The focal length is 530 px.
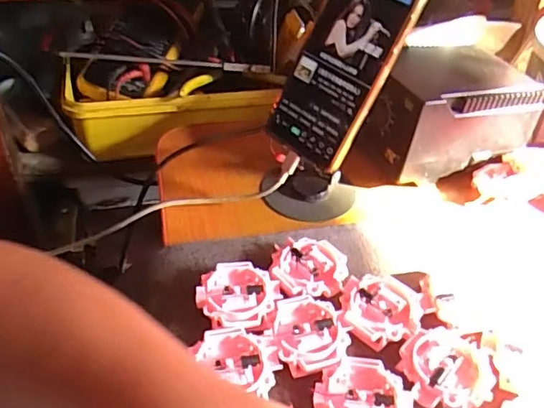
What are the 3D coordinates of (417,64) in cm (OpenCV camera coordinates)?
(14.4, -13.8, 52.2)

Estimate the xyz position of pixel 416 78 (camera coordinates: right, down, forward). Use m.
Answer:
(0.138, -0.120, 0.504)

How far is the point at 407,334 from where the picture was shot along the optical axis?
0.336 m

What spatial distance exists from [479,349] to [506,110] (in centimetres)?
23.0

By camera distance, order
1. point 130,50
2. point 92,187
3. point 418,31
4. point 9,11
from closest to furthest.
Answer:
point 418,31 → point 130,50 → point 9,11 → point 92,187

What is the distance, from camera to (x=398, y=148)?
46.8 centimetres

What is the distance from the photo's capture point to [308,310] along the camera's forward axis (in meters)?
0.346

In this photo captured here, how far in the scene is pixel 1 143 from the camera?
0.512 metres

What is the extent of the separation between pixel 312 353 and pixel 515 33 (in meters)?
0.441

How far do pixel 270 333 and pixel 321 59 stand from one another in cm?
20.6

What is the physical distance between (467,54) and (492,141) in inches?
3.60

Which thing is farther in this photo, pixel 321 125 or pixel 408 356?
pixel 321 125

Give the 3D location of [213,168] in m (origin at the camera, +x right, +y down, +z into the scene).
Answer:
(-0.054, -0.033, 0.488)

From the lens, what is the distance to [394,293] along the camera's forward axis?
0.359 metres

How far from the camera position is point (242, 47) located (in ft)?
2.148

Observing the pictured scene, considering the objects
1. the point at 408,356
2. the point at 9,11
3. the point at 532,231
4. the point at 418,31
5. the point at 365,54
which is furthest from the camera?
the point at 9,11

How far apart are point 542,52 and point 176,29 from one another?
40.6cm

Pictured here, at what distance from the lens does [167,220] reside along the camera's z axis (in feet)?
1.445

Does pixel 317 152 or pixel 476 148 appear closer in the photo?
pixel 317 152

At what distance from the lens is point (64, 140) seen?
579 millimetres

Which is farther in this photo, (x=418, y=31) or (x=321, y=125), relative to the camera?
(x=418, y=31)

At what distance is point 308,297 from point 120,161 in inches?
12.97

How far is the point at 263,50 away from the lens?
65.5 cm
